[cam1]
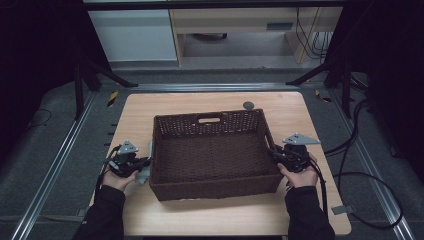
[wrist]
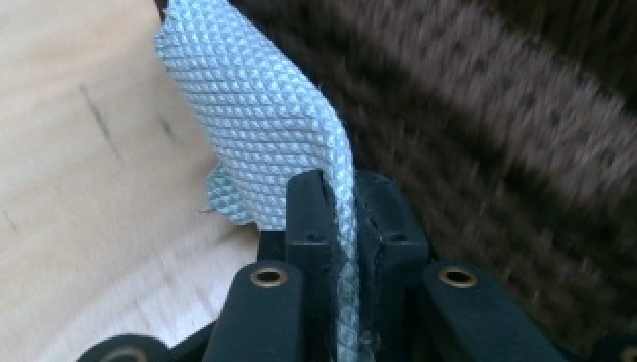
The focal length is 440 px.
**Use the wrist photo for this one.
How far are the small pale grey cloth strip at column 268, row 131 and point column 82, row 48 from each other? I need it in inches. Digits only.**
4.9

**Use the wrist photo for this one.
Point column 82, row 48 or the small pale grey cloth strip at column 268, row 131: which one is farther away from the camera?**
point column 82, row 48

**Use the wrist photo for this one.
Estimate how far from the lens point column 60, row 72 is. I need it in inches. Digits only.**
7.0

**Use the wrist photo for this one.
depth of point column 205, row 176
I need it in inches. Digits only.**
6.3

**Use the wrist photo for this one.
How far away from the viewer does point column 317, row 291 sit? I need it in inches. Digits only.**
3.1

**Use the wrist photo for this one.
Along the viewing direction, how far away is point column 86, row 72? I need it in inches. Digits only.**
7.0

